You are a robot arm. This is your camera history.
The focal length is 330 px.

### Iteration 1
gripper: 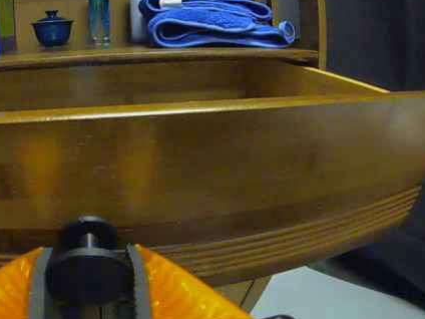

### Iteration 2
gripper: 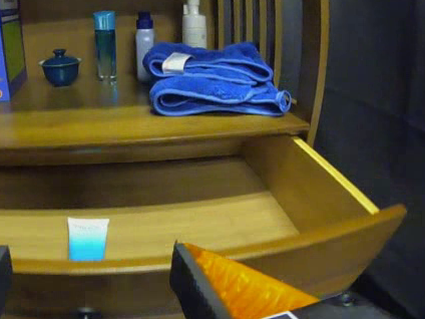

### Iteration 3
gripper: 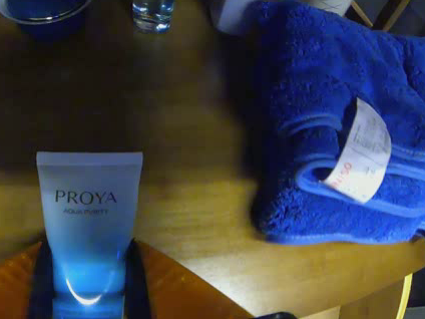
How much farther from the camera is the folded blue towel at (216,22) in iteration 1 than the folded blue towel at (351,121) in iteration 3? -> 18.7 centimetres.
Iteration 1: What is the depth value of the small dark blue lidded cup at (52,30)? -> 44.2 centimetres.

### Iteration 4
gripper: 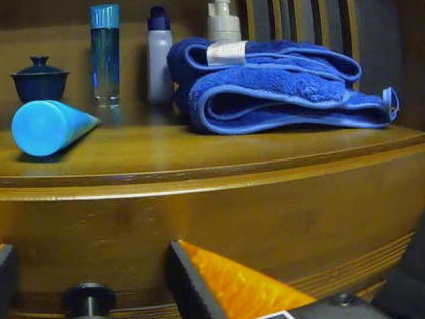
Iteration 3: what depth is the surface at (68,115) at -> 20.4 centimetres.
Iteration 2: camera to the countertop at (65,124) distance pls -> 36.8 centimetres.
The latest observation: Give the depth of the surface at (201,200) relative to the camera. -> 14.6 centimetres.
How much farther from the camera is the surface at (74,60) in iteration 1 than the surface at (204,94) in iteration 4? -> 5.2 centimetres.
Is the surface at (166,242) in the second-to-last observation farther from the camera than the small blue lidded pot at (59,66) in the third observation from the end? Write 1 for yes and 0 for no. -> 0
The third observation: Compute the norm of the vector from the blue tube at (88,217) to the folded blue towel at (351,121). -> 14.2 centimetres.
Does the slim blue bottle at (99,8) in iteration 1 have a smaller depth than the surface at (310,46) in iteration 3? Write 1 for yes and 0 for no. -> 0
